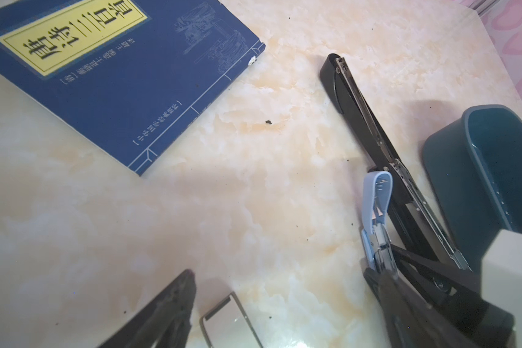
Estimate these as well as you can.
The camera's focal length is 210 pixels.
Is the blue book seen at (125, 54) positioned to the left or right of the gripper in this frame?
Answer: Hmm, left.
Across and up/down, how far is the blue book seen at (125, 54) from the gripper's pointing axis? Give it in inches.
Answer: Move the gripper 5.2 in to the left and 3.5 in up.
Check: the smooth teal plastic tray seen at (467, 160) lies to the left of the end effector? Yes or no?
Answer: no
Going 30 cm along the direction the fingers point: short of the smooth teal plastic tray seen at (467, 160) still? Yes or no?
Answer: no
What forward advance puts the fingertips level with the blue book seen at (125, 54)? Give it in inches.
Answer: About 5.2 in along the axis.
